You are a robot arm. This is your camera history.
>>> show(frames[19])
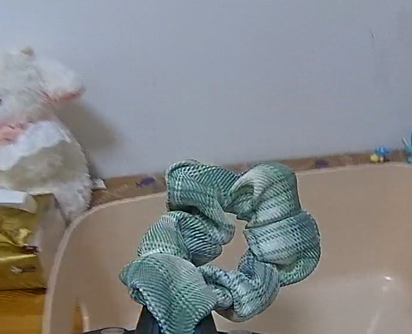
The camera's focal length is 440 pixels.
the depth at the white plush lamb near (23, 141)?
46.1 cm
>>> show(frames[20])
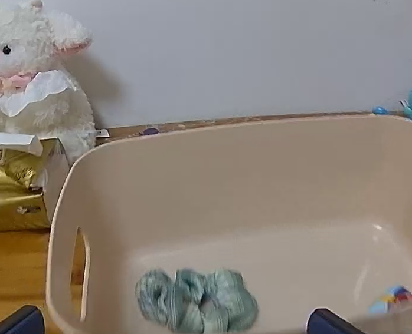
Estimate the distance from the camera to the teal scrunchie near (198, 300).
32.5 cm
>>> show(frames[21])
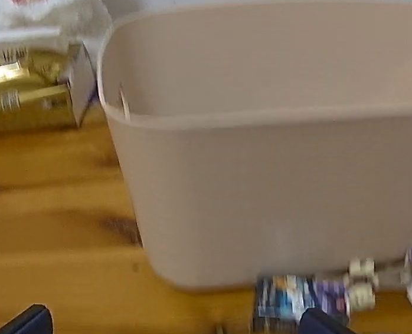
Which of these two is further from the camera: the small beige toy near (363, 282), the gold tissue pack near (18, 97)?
the gold tissue pack
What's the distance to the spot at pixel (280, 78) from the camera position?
37.7 cm
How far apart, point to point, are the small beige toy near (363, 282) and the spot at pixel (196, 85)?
21.3 cm
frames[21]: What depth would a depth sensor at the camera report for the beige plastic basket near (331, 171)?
19.0 cm
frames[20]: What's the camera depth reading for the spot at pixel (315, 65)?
63.3 cm
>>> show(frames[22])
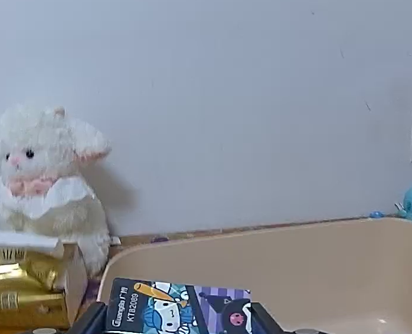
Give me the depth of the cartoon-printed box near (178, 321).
13.5 cm
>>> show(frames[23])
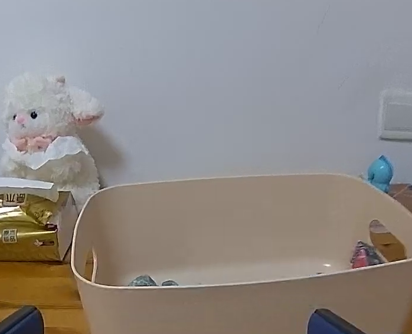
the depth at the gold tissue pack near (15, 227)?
52.7 cm
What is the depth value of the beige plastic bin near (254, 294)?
28.3 cm
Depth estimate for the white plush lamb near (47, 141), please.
61.2 cm
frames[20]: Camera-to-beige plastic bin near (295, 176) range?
38.4 cm
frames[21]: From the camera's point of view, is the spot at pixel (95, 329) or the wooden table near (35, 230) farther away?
the wooden table near (35, 230)
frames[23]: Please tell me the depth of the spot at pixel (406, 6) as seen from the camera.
71.0 cm
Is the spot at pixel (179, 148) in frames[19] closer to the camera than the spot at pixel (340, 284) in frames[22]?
no
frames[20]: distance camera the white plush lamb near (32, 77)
49.2 cm
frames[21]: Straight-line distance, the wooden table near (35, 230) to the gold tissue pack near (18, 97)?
17.1 cm
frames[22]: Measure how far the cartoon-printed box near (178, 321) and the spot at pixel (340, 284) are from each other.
31.6 cm
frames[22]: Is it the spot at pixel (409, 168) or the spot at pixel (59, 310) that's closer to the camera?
the spot at pixel (59, 310)
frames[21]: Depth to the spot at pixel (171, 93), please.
36.7 cm
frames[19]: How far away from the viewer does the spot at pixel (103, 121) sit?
59.8 cm
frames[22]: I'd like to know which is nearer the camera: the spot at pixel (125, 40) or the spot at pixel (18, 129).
the spot at pixel (18, 129)
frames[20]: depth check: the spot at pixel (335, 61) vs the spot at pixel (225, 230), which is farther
the spot at pixel (335, 61)
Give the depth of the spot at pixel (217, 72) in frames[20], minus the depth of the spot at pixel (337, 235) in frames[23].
13.1 cm
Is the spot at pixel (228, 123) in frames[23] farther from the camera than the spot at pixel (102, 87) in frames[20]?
yes
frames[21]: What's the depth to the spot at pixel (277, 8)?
34.7 cm
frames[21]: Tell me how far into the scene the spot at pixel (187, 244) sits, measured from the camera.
21.6 cm
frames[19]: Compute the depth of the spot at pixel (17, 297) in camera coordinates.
40.5 cm
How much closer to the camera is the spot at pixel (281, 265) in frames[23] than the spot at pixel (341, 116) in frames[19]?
12.8 cm
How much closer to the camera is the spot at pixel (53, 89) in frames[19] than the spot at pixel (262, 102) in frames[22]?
16.3 cm
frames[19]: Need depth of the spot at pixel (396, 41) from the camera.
59.4 cm
